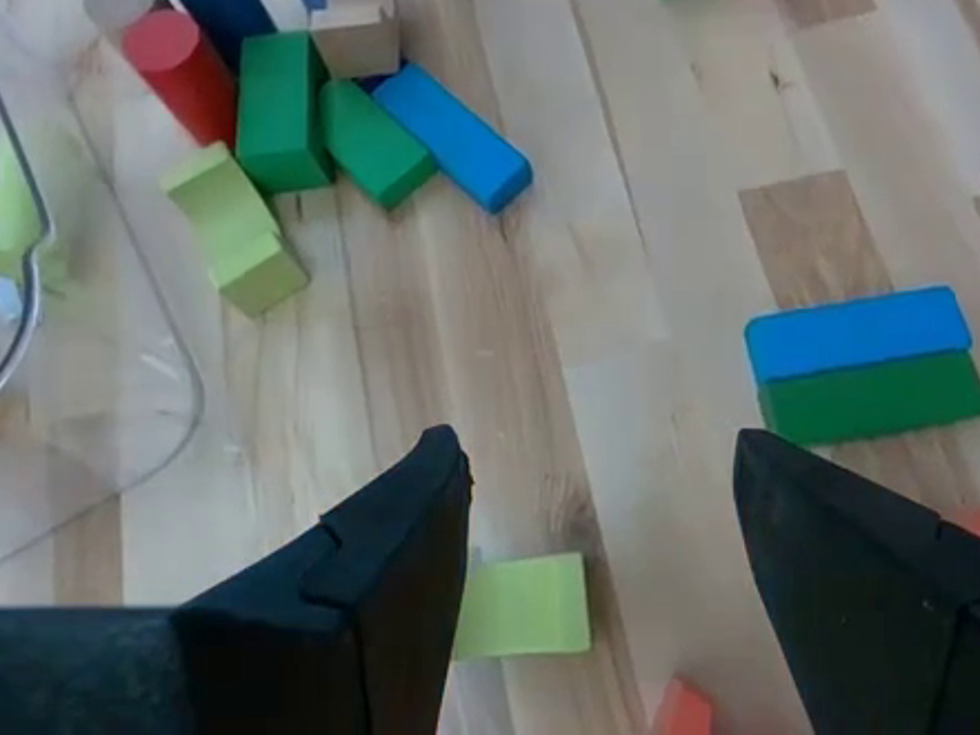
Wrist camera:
### will need to grip the red cylinder at (176, 61), how wide is it
(in metres)
~0.027 meters.

### Need depth of the pale unpainted wooden block at (354, 27) from the camera. (in metres)
~0.287 meters.

### Estimate the distance between the camera and the red cylinder at (176, 61). (in metres)
~0.267 meters.

### Give your best guess for how wide the pale unpainted wooden block at (354, 27) is. (in metres)
~0.034 meters.

